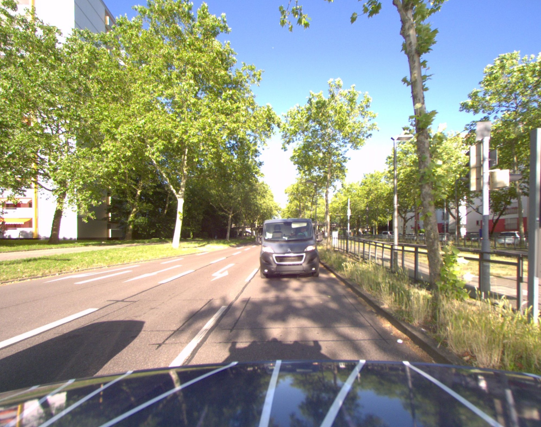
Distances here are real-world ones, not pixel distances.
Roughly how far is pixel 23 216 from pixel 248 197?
101 ft

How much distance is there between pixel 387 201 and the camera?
42.3m

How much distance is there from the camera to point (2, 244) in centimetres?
1797

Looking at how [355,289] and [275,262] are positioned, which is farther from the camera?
[275,262]

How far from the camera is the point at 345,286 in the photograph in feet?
22.5

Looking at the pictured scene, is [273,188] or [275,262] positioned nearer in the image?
[275,262]

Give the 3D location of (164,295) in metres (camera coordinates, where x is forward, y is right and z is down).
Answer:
(7.29, -3.16, 2.44)

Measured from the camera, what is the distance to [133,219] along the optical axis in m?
32.5

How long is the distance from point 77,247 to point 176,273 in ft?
46.9

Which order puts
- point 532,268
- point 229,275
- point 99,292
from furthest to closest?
point 229,275 → point 99,292 → point 532,268

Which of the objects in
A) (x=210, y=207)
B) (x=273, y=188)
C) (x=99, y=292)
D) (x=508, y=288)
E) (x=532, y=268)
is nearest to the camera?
(x=532, y=268)

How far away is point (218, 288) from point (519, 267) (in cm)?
718

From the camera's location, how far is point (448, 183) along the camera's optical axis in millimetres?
4221

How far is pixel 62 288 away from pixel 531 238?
12151mm

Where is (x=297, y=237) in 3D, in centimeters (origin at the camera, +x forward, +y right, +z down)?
(986, 109, 99)

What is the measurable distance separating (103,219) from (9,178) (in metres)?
22.2

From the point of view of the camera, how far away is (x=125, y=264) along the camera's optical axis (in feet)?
47.2

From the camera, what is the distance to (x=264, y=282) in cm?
848

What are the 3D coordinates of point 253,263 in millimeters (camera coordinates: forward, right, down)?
(14431, -1012, 2951)

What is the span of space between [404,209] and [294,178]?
3187 centimetres

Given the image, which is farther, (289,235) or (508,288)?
(289,235)

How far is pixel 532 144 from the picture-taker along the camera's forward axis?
330 cm

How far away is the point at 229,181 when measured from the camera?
26.1 metres
